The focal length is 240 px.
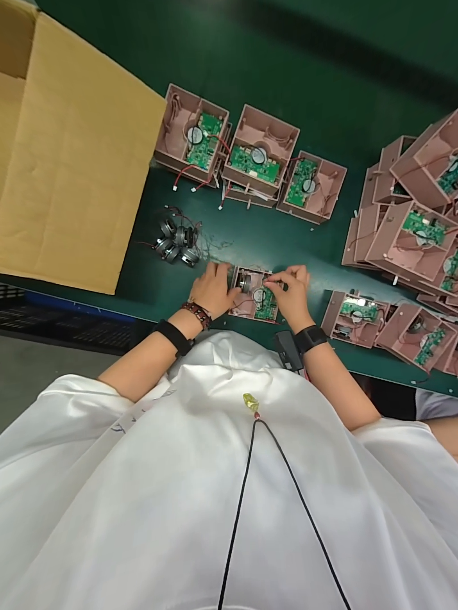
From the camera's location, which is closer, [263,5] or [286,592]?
[286,592]

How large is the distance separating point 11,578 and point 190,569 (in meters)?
0.086

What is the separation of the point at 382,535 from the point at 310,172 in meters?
0.517

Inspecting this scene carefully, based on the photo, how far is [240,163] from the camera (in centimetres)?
40.7

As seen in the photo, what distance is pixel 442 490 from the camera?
241mm

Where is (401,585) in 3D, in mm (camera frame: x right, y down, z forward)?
(106, 172, 146)

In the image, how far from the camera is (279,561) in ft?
0.482

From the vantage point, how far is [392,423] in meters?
0.317

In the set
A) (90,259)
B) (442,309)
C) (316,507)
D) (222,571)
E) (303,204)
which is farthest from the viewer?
(442,309)

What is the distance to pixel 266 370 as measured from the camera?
35.4cm

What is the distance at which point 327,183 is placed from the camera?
1.667 ft

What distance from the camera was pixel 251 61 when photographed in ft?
1.715

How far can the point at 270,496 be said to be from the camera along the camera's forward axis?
0.579 ft

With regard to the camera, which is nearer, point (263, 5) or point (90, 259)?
point (90, 259)

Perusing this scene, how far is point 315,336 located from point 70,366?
132.7 cm

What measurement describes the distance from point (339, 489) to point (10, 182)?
0.455 metres

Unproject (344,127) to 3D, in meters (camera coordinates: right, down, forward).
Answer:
(0.255, -0.394, 0.528)

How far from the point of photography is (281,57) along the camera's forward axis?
51.6cm

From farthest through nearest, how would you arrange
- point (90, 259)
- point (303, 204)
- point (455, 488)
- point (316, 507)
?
point (303, 204) > point (90, 259) > point (455, 488) > point (316, 507)

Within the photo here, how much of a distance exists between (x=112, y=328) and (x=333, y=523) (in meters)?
1.046

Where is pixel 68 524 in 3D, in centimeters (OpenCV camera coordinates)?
(-9.3, 12.7, 13.8)

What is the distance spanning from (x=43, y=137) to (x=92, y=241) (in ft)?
0.402

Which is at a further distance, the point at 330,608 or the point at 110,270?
the point at 110,270
